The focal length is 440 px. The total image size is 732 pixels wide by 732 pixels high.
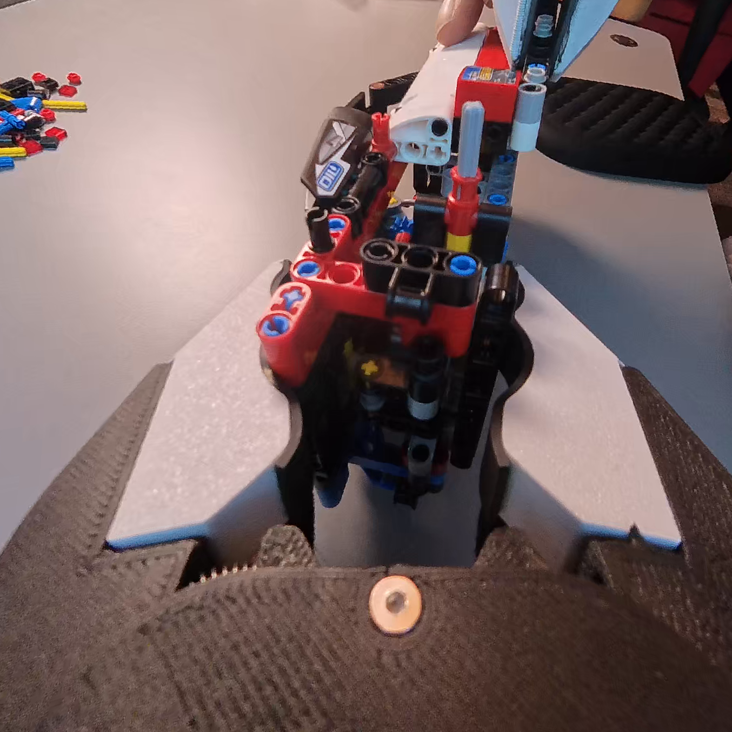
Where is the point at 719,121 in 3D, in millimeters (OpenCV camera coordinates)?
(1642, -1132, 1739)

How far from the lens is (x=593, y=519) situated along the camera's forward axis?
0.06 m

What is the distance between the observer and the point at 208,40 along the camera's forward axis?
0.35 m

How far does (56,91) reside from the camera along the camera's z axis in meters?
0.29

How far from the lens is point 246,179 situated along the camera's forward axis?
0.855 feet

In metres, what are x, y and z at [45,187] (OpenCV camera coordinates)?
(-0.172, -0.100, 0.239)

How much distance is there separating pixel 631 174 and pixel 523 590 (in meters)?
0.37

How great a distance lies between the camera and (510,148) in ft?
0.37

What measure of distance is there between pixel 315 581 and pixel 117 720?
0.02 m

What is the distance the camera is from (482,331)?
95 mm

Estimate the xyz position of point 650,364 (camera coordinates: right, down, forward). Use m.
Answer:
(0.151, -0.002, 0.219)

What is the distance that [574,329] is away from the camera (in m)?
0.10

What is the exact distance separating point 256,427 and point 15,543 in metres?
0.03

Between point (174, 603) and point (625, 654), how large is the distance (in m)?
0.05

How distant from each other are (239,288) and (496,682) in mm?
199

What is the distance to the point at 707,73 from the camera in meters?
0.84

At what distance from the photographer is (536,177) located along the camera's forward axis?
0.30m

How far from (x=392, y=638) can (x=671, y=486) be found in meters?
0.05
